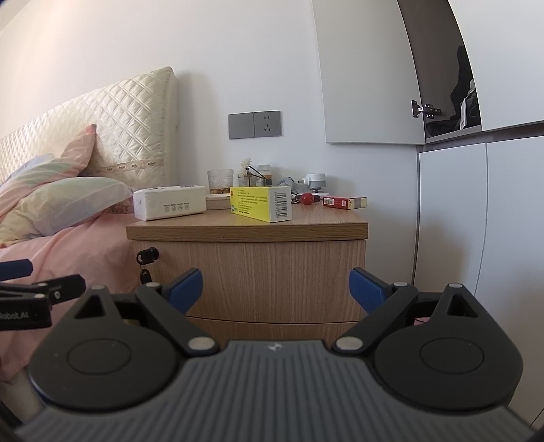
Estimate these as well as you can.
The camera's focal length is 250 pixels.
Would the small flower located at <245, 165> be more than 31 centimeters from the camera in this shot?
Yes
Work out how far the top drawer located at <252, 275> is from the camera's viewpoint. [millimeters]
The top drawer located at <252, 275> sits about 382 millimeters away.
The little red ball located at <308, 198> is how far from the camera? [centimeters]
Depth: 58.6 centimeters.
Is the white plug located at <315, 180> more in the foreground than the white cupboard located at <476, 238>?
No
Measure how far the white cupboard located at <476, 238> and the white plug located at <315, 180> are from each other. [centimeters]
My estimate is 48.2 centimeters.
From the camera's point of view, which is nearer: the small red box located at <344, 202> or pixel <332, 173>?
The small red box located at <344, 202>, I think.
